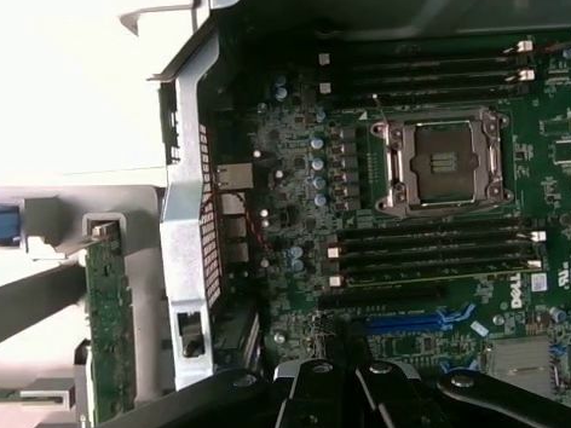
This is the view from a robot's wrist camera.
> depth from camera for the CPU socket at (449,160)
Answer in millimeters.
approx. 340 mm
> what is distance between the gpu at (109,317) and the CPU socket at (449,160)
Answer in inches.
approx. 10.2 in
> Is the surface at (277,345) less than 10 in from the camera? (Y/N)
N
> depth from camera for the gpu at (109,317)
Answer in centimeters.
approx. 32.0 cm
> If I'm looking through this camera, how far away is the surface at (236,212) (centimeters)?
approx. 32.4 cm
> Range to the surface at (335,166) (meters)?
approx. 0.344 m
